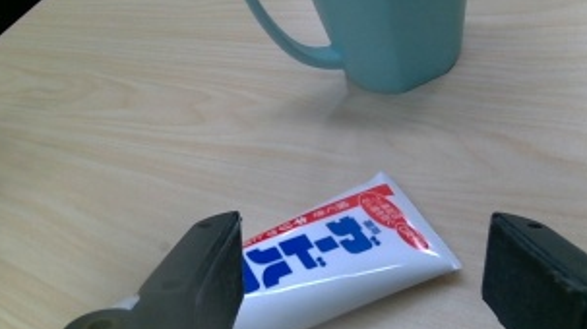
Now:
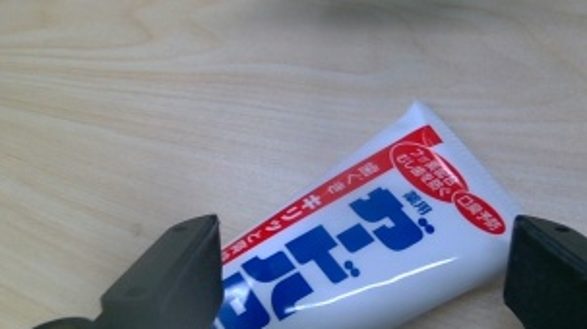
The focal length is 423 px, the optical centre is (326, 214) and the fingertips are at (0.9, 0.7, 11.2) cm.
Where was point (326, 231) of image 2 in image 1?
[307, 238]
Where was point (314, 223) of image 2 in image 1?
[299, 232]
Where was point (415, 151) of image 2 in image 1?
[374, 197]
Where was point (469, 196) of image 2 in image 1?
[407, 226]
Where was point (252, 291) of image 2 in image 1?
[250, 269]
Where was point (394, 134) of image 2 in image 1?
[363, 187]
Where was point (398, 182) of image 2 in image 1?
[360, 214]
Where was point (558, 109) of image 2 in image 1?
[474, 185]
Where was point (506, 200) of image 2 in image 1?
[432, 233]
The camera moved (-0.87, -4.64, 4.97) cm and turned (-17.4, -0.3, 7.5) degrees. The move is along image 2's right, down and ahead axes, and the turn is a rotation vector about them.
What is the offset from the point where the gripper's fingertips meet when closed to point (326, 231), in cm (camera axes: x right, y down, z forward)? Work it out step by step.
In image 1: (307, 238)
Lens distortion: small
Without the rotation = (307, 238) rotated by (17.4, 0.3, -7.5) degrees = (303, 110)
Disparity in y = 110 - 231 = -121 px
Pixels from centre = 110 - 214 = -104 px
Depth = (focal length * move down - pixels from centre * move ahead) / disparity = (423 * (-4.64) - (-104) * 4.97) / (-121) = (-1962.72 - (-516.88)) / (-121) = -1445.84 / (-121) = 11.9 cm
Right of the camera = (x - centre x) * depth / focal length = (326 - 326) * 11.9 / 423 = 0.0 cm
Down from the camera = (y - centre y) * depth / focal length = (231 - 214) * 11.9 / 423 = 0.5 cm
From the fingertips = (right, down, depth) - fingertips = (0.0, 0.5, 11.9) - (0.9, 0.7, 11.2) = (-0.9, -0.2, 0.7) cm
If I closed now, would that point be between the fingertips? maybe
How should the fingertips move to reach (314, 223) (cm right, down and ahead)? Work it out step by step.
In image 1: (299, 232)
Lens distortion: small
Without the rotation = (299, 232) rotated by (17.4, 0.3, -7.5) degrees = (294, 105)
Disparity in y = 105 - 223 = -118 px
Pixels from centre = 105 - 214 = -109 px
Depth = (focal length * move down - pixels from centre * move ahead) / disparity = (423 * (-4.64) - (-109) * 4.97) / (-118) = (-1962.72 - (-541.73)) / (-118) = -1420.99 / (-118) = 12.0 cm
Right of the camera = (x - centre x) * depth / focal length = (314 - 326) * 12.0 / 423 = -0.3 cm
Down from the camera = (y - centre y) * depth / focal length = (223 - 214) * 12.0 / 423 = 0.3 cm
From the fingertips = (right, down, depth) - fingertips = (-0.3, 0.3, 12.0) - (0.9, 0.7, 11.2) = (-1.2, -0.4, 0.8) cm
If I closed now, would that point be between the fingertips? maybe
